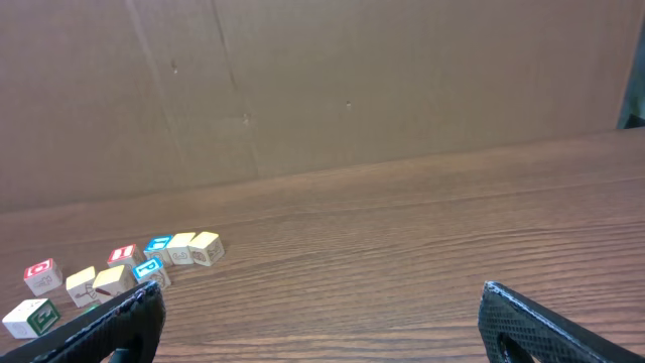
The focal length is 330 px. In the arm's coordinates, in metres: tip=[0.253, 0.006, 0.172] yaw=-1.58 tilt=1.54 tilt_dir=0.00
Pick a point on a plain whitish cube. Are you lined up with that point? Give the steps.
Plain whitish cube: at (148, 271)
Where the gripper would land if lowered straight down: below the picture
Error right in the picture ≈ -0.232 m
Error up in the picture ≈ 0.224 m
Picture right, in the arm's axes = (cos(yaw), sin(yaw)) = (cos(-1.58), sin(-1.58)) = (-0.009, -1.000)
Picture up, in the arm's axes = (-sin(yaw), cos(yaw)) = (1.000, -0.009)
Move = error right × picture right + error up × picture up = -0.232 × (-0.009, -1.000) + 0.224 × (1.000, -0.009) = (0.226, 0.230) m
Target = tip + move = (0.253, 0.006) + (0.226, 0.230) = (0.479, 0.236) m
Length of the move = √(0.226² + 0.230²) = 0.322 m
Lined up (within 0.02 m)? 0.322 ≥ 0.02, so no
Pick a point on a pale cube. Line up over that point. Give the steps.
Pale cube: at (177, 245)
Where the gripper would land if lowered straight down: below the picture
Error right in the picture ≈ -0.214 m
Error up in the picture ≈ 0.269 m
Picture right, in the arm's axes = (cos(yaw), sin(yaw)) = (cos(-1.58), sin(-1.58)) = (-0.009, -1.000)
Picture up, in the arm's axes = (-sin(yaw), cos(yaw)) = (1.000, -0.009)
Move = error right × picture right + error up × picture up = -0.214 × (-0.009, -1.000) + 0.269 × (1.000, -0.009) = (0.271, 0.212) m
Target = tip + move = (0.253, 0.006) + (0.271, 0.212) = (0.524, 0.218) m
Length of the move = √(0.271² + 0.212²) = 0.344 m
Lined up already (within 0.02 m)? 0.344 ≥ 0.02, so no
